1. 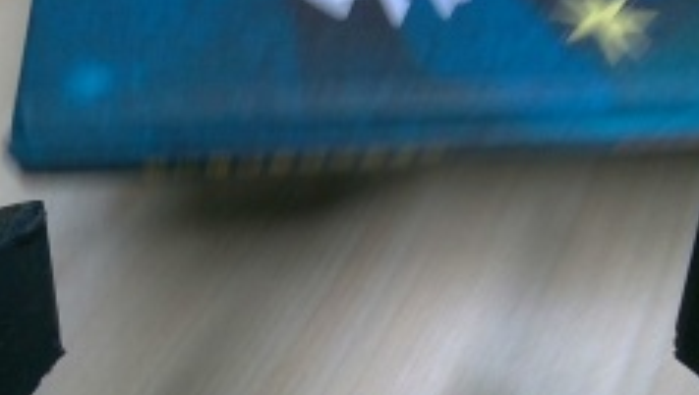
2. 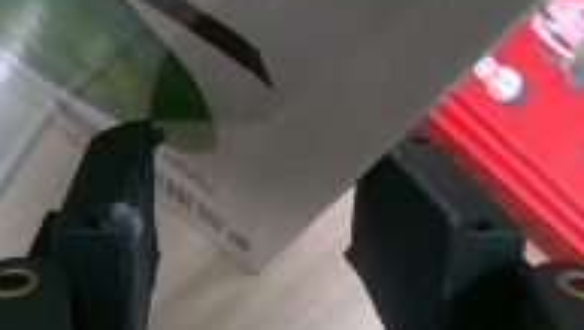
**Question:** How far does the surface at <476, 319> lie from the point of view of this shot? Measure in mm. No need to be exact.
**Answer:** 80 millimeters

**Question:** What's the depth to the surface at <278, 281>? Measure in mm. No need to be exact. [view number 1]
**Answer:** 132 millimeters

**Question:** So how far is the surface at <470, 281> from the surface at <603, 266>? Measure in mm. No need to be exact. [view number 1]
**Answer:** 32 millimeters

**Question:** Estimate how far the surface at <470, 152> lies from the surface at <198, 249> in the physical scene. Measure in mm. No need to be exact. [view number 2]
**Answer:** 67 millimeters

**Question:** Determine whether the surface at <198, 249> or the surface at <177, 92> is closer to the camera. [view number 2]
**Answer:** The surface at <177, 92>

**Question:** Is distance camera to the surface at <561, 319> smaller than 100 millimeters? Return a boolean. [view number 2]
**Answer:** True

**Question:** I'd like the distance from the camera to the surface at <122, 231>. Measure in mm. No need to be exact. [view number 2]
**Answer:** 75 millimeters

